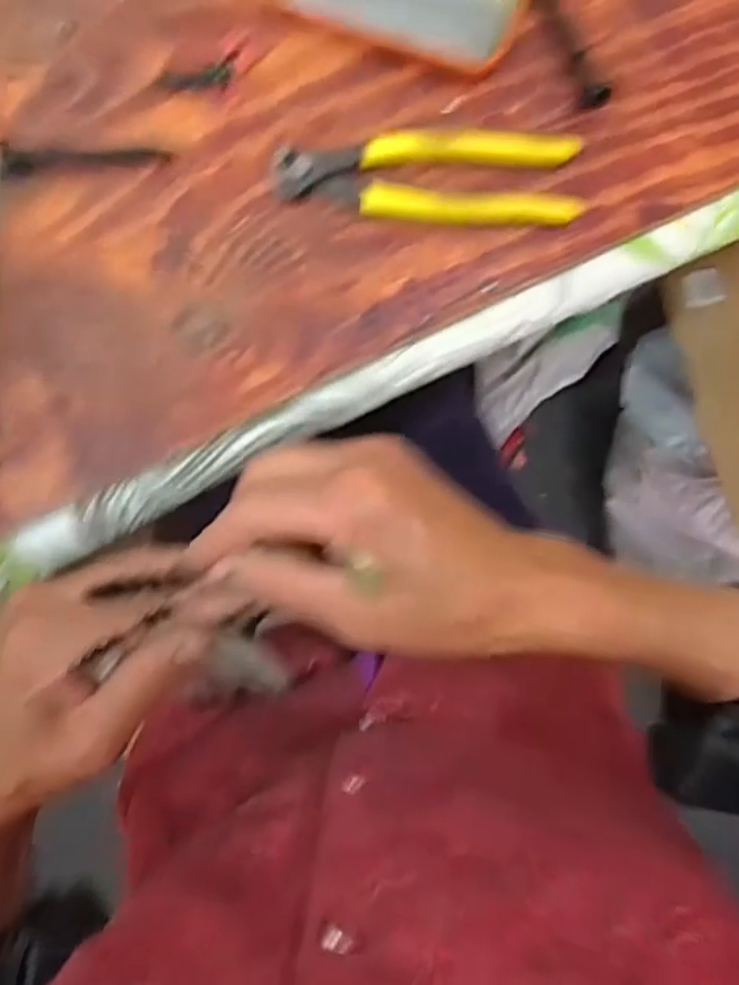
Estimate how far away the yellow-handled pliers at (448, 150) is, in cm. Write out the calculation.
Edge pixels: (276, 158), (575, 158)
Physical span parallel to the image plane: about 16.6 cm
Apparent span = 575 - 276 = 299 px
Focal length: about 730 px
Depth = focal length * physical span / apparent span = 730 * 16.6 / 299 = 40.5 cm
